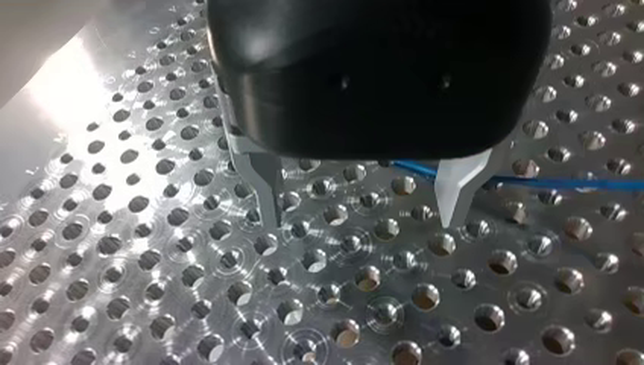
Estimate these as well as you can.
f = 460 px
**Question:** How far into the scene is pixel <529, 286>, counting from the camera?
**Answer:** 5.8 in.

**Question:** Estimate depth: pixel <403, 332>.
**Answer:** 5.8 in.

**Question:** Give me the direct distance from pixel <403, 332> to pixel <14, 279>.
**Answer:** 5.9 in.

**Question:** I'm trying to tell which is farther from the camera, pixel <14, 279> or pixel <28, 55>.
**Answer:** Pixel <28, 55>.

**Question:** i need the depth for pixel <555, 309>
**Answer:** 5.6 in.

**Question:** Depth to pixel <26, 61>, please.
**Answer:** 10.3 in.

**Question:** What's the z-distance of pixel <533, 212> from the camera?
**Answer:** 6.4 in.

